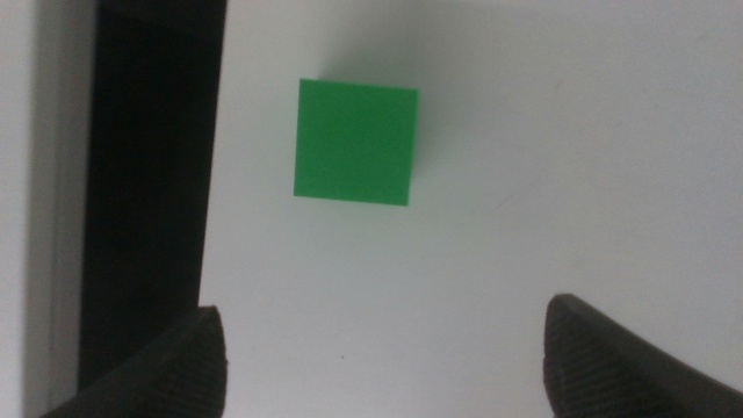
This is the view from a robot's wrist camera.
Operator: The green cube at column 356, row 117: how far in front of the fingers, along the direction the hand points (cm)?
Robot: 10.3
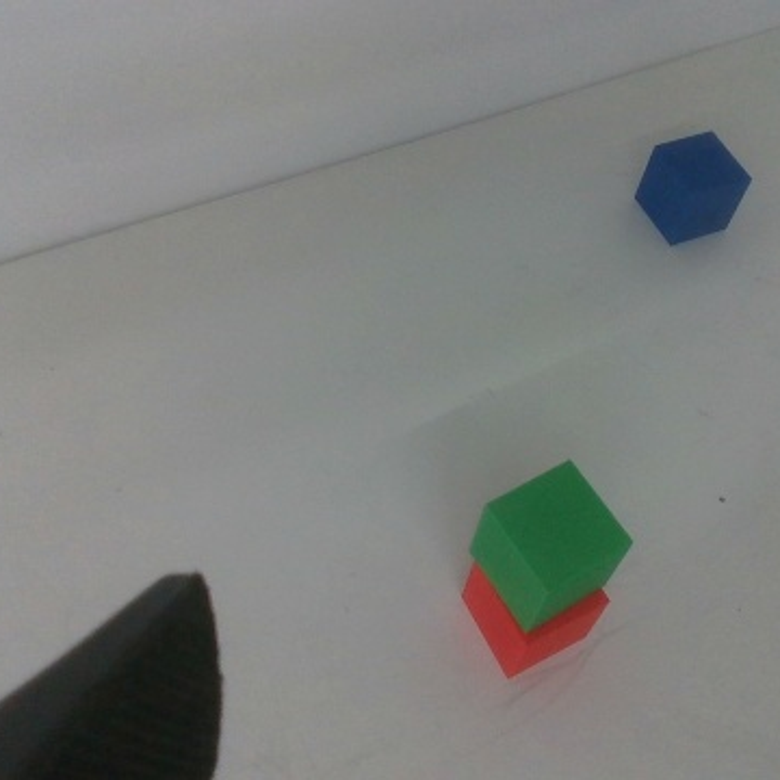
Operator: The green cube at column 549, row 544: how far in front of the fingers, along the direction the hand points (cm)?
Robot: 26.7
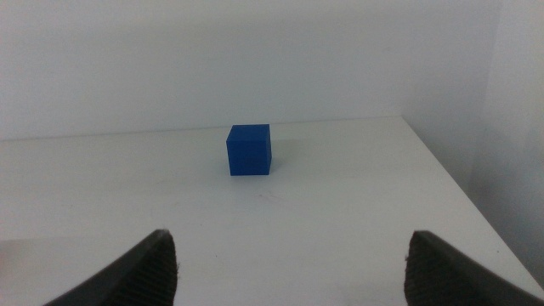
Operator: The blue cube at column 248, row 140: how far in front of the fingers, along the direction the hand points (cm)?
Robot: 34.4
